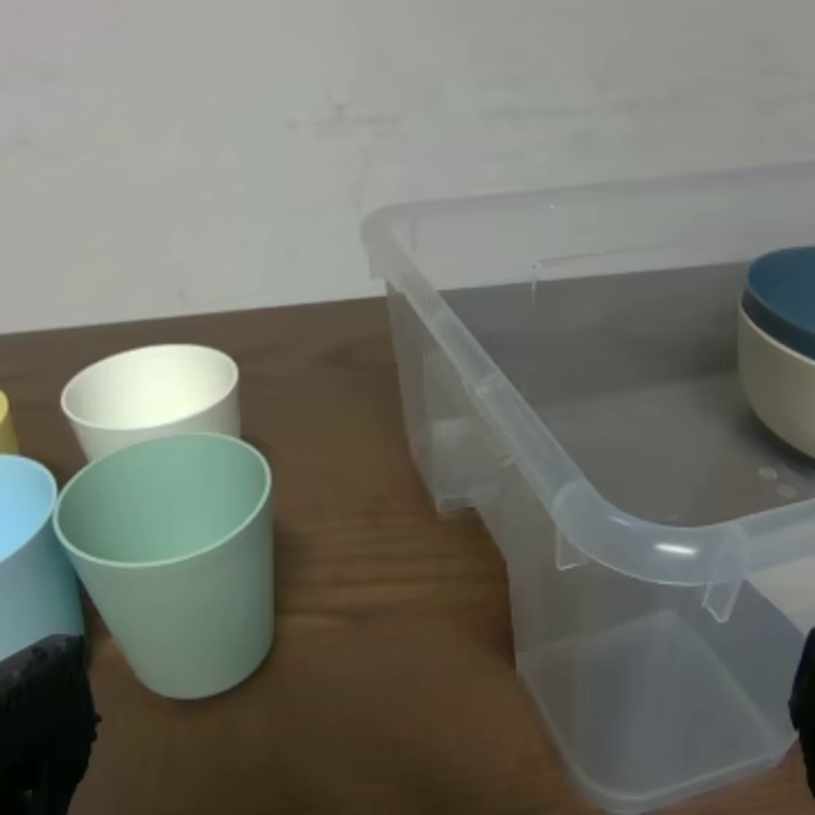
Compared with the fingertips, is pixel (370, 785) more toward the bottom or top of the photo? Pixel (370, 785) is nearer the bottom of the photo than the fingertips.
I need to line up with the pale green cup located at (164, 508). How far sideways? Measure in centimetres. Probably 11.0 cm left.
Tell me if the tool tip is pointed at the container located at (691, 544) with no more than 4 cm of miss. nope
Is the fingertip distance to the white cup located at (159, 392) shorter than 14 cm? nope
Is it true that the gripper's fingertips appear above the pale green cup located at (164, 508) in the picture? Nope.
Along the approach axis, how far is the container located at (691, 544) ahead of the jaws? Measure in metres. 0.062 m ahead.
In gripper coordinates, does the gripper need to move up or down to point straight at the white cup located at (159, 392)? It's down in the gripper's frame.
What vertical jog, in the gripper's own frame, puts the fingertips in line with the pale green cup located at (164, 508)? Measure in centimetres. You'd move 10.1 cm down.
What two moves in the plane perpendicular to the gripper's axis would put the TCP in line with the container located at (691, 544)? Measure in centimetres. Shift 5.9 cm right and 2.6 cm down.
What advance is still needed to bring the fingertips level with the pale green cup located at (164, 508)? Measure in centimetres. Around 18.7 cm forward.
